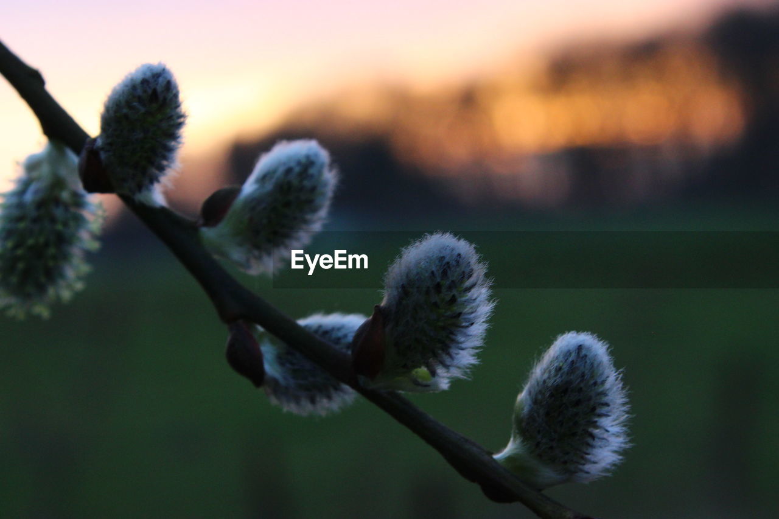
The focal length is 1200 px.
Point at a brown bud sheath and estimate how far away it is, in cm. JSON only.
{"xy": [369, 345], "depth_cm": 16.7}
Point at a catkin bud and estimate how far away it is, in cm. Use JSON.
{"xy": [427, 317], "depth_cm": 16.5}
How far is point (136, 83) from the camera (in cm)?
18.5
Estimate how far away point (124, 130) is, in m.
0.19
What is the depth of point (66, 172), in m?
0.22
